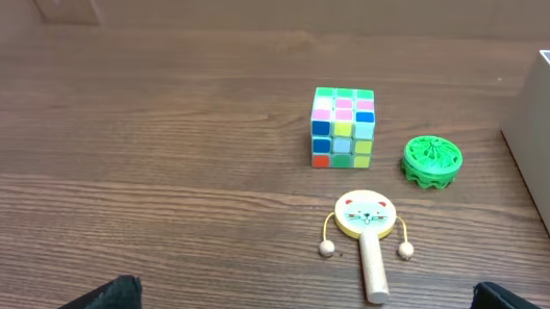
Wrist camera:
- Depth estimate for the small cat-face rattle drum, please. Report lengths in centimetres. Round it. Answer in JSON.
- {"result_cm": 27}
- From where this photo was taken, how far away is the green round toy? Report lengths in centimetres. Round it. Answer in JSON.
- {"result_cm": 31}
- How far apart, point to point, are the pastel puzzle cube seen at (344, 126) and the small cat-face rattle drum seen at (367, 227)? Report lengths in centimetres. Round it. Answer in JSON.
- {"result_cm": 9}
